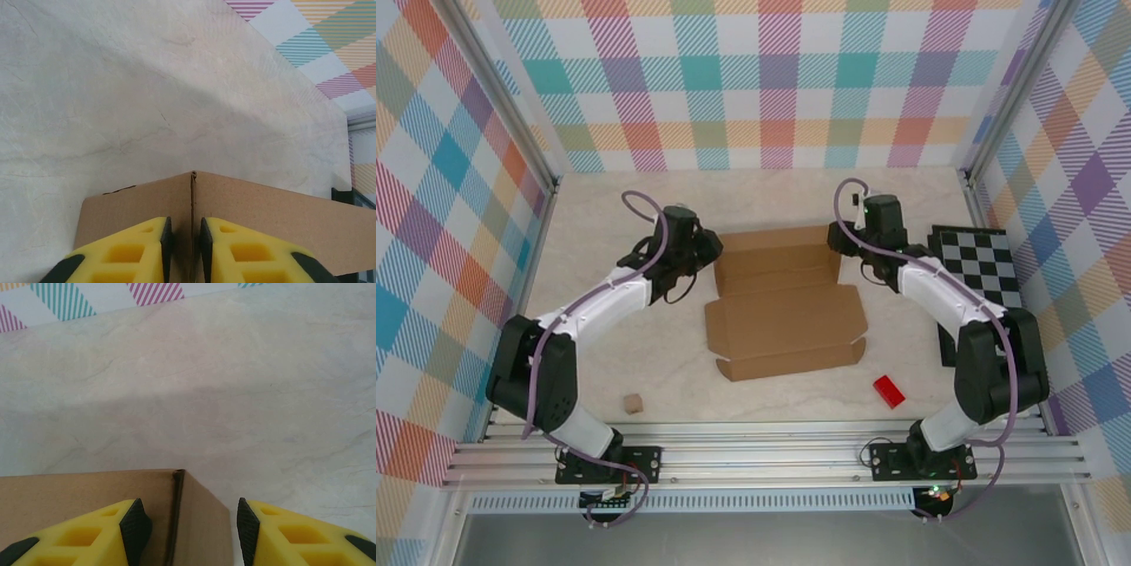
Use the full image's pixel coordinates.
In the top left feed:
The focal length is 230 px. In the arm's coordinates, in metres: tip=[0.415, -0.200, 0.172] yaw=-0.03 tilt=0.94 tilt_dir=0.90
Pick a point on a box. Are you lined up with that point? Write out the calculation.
Box: at (264, 206)
Going straight down, the gripper lands at: (178, 228)
Offset right in the image ≈ 0.056 m
Offset up in the image ≈ 0.008 m
Image right, in the arm's axes = (cos(yaw), sin(yaw)) = (cos(-0.03), sin(-0.03)) = (1.000, -0.030)
Image up, in the arm's axes = (-sin(yaw), cos(yaw)) = (0.030, 1.000)
Move = offset right × image right + offset up × image up = 0.056 × (1.000, -0.030) + 0.008 × (0.030, 1.000) = (0.056, 0.006) m
Target = tip + move = (0.415, -0.200) + (0.056, 0.006) = (0.471, -0.194) m
Distance to move = √(0.056² + 0.006²) = 0.056 m
Lined up (within 0.02 m)? 0.056 ≥ 0.02, so no
